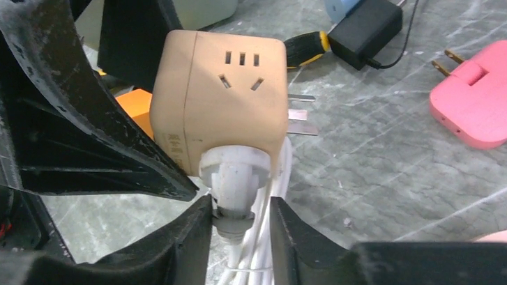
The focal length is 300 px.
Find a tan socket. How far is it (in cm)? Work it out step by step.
Location: (222, 97)
Edges: (153, 100), (287, 108)
Size in pixels = √((287 − 153)² + (108 − 100)²) = 134 px
Real size ≈ 5.5 cm
Distance from the camera = focal length × real size ÷ size in pixels = 300 × 5.5 ÷ 134 = 12.3 cm
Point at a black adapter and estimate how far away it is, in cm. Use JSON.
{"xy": [367, 28], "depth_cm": 23.6}
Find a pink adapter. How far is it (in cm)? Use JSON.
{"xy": [490, 93], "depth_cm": 19.7}
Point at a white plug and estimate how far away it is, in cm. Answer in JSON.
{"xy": [236, 177], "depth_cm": 12.5}
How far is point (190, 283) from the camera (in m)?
0.099
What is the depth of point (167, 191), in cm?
15.8
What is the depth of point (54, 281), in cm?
3.5
